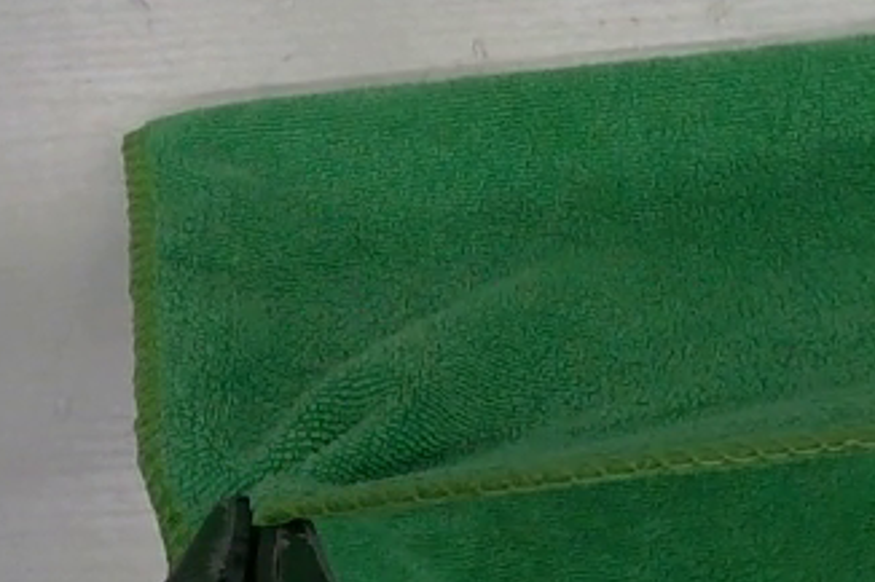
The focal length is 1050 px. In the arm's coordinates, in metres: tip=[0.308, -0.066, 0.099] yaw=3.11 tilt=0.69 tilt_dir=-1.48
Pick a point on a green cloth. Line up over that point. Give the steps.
Green cloth: at (709, 395)
Spot straight below the gripper: (312, 402)
Offset right in the picture: about 0.083 m
Offset up in the picture: about 0.003 m
Picture right, in the arm's axes = (cos(yaw), sin(yaw)) = (cos(3.11), sin(3.11)) = (-1.000, 0.032)
Picture up, in the arm's axes = (-sin(yaw), cos(yaw)) = (-0.032, -1.000)
Move = offset right * picture right + offset up * picture up = 0.083 * (-1.000, 0.032) + 0.003 * (-0.032, -1.000) = (-0.083, 0.000) m
Goal = tip + move = (0.308, -0.066) + (-0.083, 0.000) = (0.225, -0.066) m
Length of the move = sqrt((-0.083)^2 + 0.000^2) = 0.083 m
Lined up before moving (within 0.02 m)? 0.083 >= 0.02, so no
